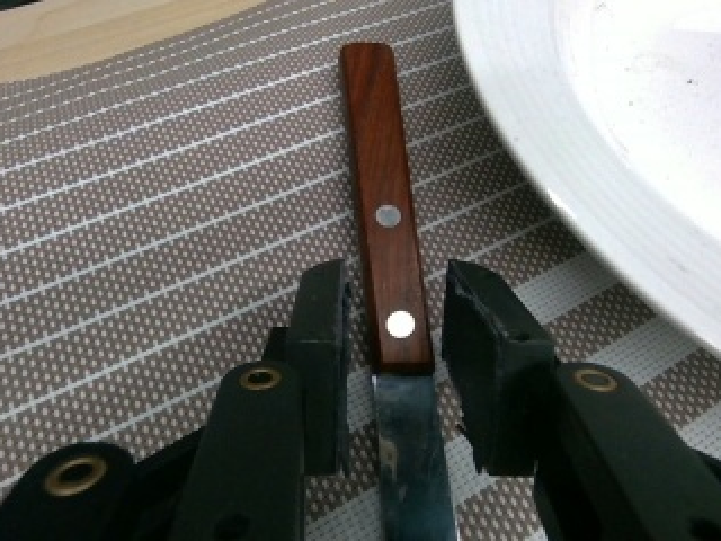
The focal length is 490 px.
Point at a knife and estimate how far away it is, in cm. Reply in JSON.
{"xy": [415, 483], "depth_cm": 8.3}
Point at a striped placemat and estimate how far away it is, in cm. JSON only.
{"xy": [120, 201], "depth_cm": 12.3}
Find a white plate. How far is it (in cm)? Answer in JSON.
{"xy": [656, 98], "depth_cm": 14.1}
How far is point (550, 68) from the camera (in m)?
0.113
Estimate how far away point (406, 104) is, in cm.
14.4
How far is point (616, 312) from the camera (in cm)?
11.8
